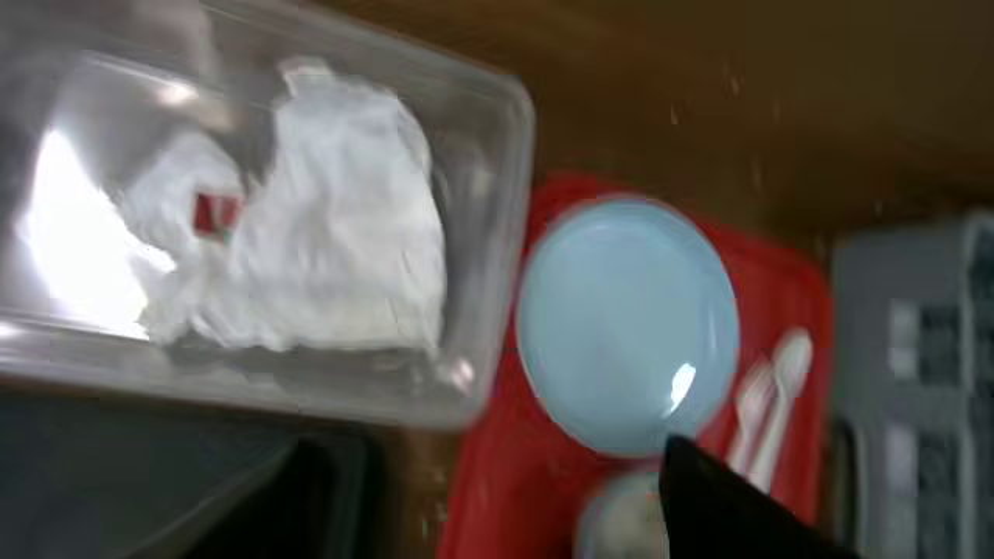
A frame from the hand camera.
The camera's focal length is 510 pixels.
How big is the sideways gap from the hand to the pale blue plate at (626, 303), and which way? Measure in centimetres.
right by 9.8 cm
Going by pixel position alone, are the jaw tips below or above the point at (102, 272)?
below
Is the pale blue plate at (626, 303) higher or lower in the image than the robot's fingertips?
higher
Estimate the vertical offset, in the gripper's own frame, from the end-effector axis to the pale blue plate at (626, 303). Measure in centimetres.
down by 11.3 cm
